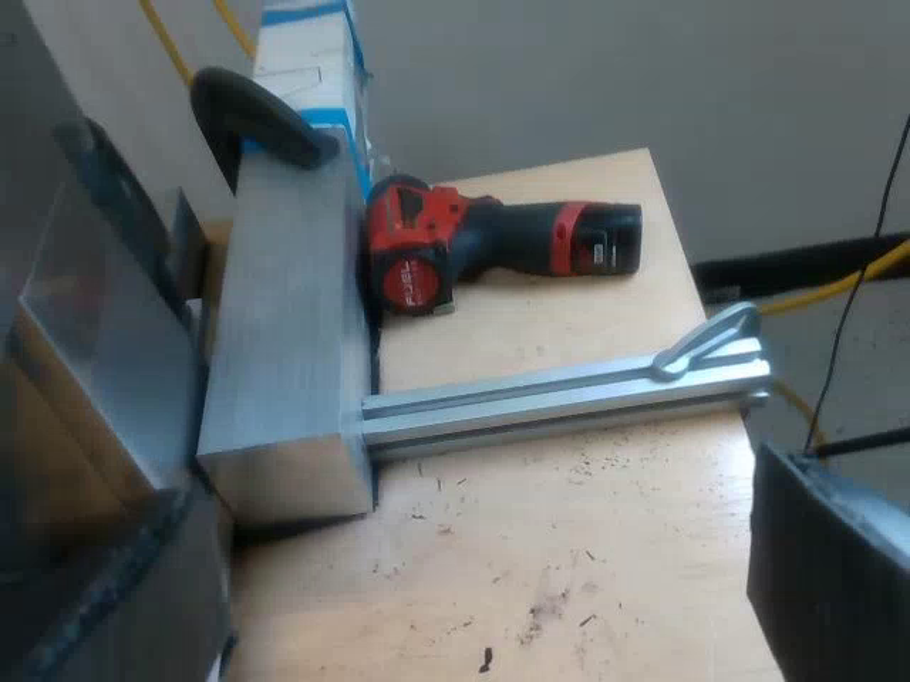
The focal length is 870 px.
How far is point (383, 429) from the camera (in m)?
0.51
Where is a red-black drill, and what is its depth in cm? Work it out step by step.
Location: (434, 237)
Edges: (368, 240), (629, 273)
Span in pixels = √((629 - 368)² + (273 - 240)²) = 263 px
Actual span ≈ 18.1 cm
Depth = focal length · actual span / span in pixels = 870 · 18.1 / 263 = 59.9 cm
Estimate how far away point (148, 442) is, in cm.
41.5
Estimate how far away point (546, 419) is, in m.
0.52
